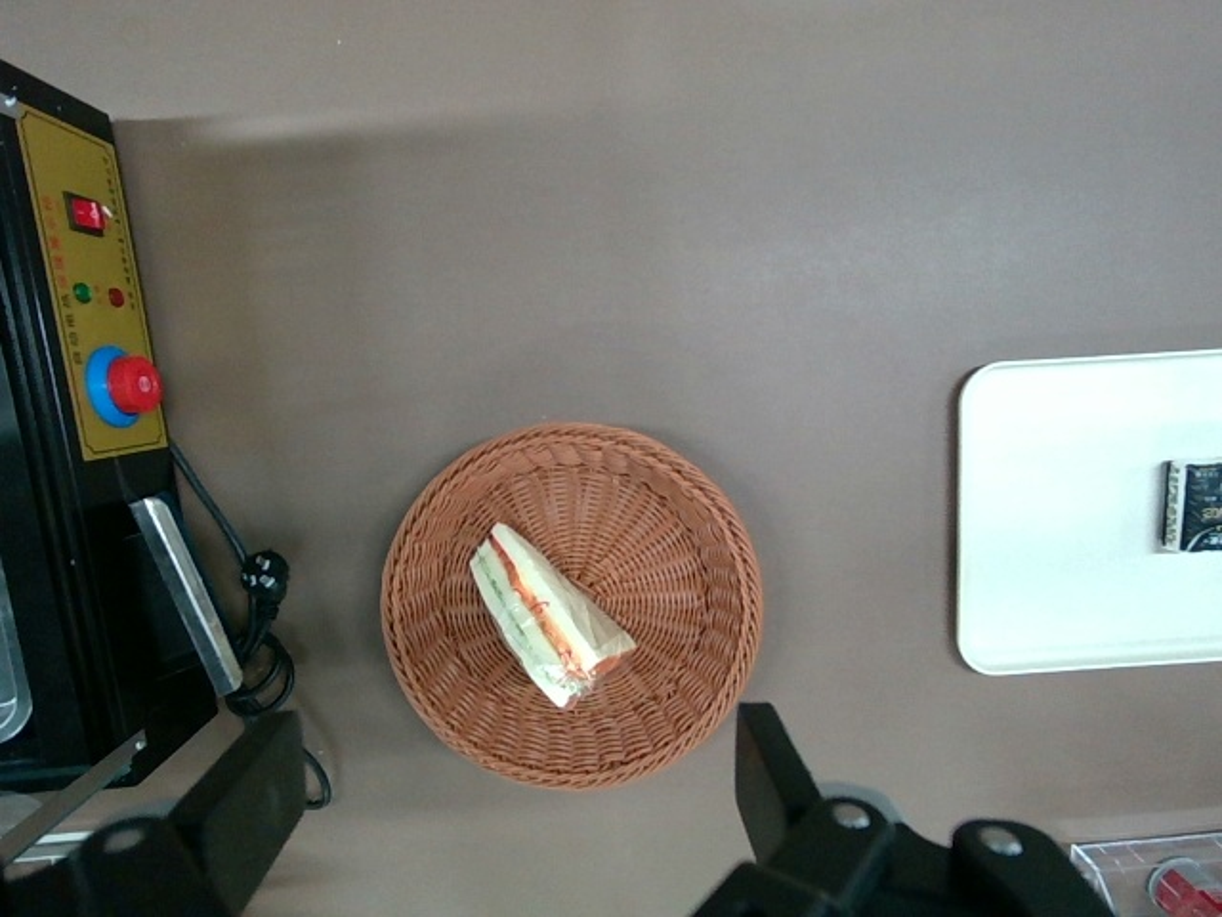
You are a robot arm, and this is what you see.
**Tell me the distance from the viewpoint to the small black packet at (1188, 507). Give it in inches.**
23.4 in

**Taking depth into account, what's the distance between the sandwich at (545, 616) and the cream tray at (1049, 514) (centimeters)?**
42.8 cm

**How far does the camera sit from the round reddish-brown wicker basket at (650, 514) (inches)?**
23.5 in

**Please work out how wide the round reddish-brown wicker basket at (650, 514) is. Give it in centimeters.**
28.9 cm

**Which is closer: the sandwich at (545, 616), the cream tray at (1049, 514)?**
The sandwich

